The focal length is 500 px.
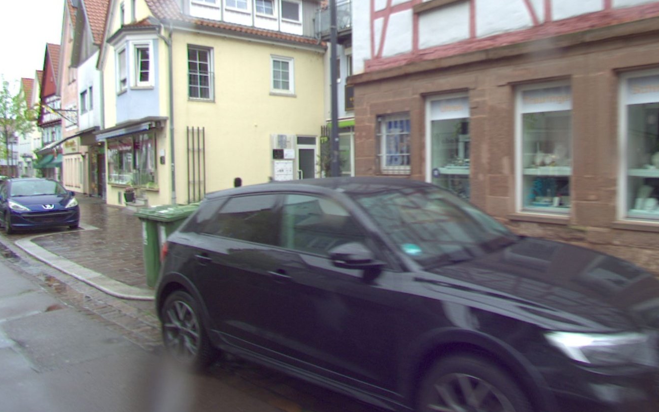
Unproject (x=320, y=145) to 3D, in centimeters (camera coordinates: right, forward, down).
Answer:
(-33, 2048, -242)

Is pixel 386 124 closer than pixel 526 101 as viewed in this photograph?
No

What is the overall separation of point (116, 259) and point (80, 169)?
88.3 feet

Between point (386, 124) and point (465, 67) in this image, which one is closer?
point (465, 67)

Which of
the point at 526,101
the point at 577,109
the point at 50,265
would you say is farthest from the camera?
the point at 50,265

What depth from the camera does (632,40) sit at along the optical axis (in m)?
5.21

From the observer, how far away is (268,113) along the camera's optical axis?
19.2m

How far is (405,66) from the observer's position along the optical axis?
770cm

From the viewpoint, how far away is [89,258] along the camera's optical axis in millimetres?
9850

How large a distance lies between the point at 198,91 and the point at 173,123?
5180 millimetres

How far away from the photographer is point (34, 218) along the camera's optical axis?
14141mm

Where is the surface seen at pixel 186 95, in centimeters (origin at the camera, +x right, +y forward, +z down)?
(-489, 1755, -374)

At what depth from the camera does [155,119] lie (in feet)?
55.8

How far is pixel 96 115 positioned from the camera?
2663cm

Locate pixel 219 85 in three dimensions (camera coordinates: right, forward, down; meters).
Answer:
(-3.89, 18.09, -4.22)

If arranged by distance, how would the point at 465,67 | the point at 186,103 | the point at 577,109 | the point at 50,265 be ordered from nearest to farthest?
the point at 577,109, the point at 465,67, the point at 50,265, the point at 186,103

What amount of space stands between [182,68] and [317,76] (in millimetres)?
5412

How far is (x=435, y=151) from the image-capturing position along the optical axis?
788cm

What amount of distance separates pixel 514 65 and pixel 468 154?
1.83 metres

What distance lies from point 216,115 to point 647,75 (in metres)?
15.0

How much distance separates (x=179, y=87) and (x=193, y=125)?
52.4 inches

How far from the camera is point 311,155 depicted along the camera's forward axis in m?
20.7

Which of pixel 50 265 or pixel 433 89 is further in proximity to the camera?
pixel 50 265
